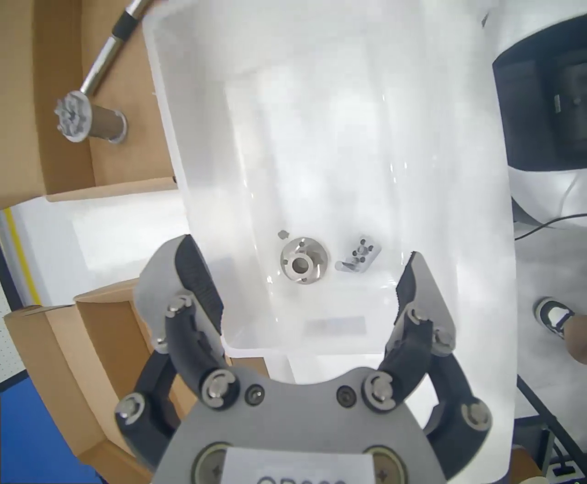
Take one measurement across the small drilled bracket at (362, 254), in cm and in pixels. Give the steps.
Real size ≈ 4.5 cm
Edges: (346, 271), (374, 242)
Size in the image = √((374 − 346)² + (271 − 242)²) = 40 px
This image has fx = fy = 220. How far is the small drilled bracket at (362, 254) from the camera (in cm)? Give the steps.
Depth = focal length × real size ÷ size in the image = 220 × 4.5 ÷ 40 = 24.8 cm
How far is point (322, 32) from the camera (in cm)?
20.7
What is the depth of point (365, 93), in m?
0.209
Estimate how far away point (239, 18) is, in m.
0.219
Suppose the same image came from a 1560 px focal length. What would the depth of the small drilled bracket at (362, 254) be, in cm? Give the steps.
Depth = focal length × real size ÷ size in the image = 1560 × 4.5 ÷ 40 = 175.5 cm
